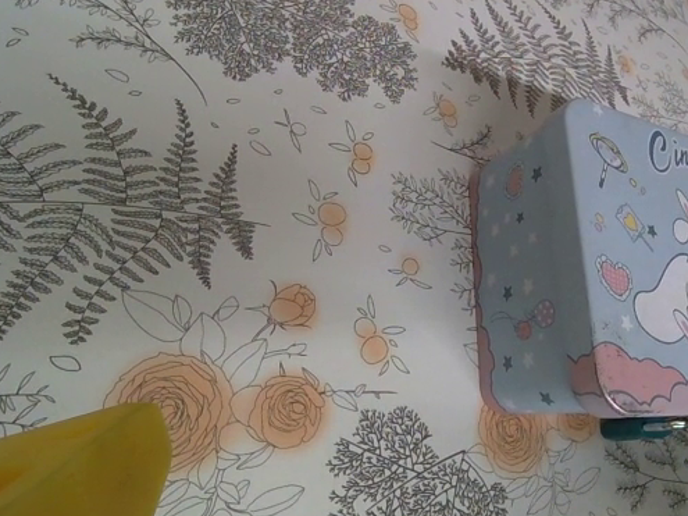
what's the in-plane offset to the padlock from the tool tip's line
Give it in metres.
right: 0.104, down: 0.122
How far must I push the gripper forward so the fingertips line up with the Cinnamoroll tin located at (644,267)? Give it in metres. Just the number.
0.118
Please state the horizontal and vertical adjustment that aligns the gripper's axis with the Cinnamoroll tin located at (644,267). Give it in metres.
right: 0.085, down: 0.037
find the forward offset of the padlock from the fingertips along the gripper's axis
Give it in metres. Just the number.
0.115
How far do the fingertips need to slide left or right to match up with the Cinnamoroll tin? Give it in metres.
right: 0.085
